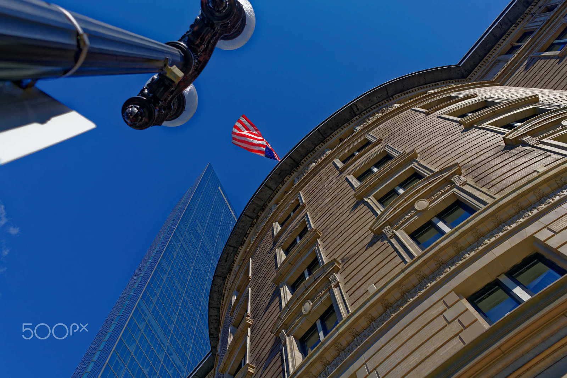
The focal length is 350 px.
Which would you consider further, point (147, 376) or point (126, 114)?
point (147, 376)

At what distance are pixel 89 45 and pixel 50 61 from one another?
0.64 metres

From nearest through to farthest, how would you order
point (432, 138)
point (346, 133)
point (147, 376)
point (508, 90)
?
1. point (432, 138)
2. point (508, 90)
3. point (346, 133)
4. point (147, 376)

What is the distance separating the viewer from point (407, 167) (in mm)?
16969

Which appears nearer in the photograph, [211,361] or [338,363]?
[338,363]

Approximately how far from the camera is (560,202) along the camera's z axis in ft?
31.1

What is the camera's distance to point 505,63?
103 feet

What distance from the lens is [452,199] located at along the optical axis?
12812 mm

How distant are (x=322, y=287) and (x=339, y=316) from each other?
228 centimetres

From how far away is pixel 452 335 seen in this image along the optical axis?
839 cm

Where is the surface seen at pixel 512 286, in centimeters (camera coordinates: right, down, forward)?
(590, 252, 892)

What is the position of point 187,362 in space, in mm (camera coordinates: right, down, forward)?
(-22085, 39940, 79562)

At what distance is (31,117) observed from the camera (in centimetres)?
337

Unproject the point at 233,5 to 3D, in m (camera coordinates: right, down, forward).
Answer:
(-1.82, -6.60, 12.46)

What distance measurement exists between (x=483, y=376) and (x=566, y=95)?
18.1 metres

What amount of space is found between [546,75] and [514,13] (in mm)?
13210

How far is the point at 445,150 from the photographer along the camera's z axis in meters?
16.3

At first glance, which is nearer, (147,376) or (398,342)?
(398,342)

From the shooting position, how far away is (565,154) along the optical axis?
37.1 ft

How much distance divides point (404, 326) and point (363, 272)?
3.34 m

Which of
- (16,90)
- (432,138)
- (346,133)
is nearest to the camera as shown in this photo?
(16,90)

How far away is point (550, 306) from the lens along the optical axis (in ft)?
23.9

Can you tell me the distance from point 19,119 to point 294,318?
12877 mm
